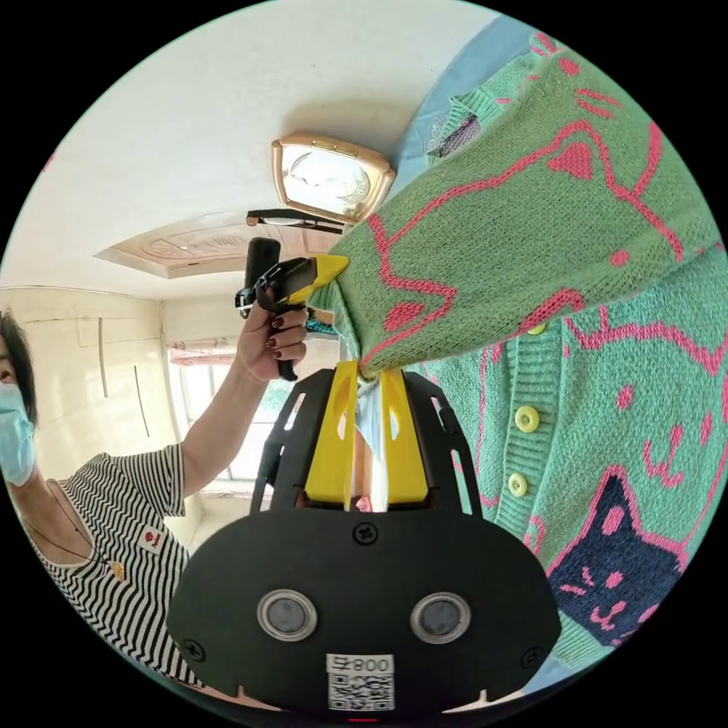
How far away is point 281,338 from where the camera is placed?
21.3cm

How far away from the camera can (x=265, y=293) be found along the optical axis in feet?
0.625

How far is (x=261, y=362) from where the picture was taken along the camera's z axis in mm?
233
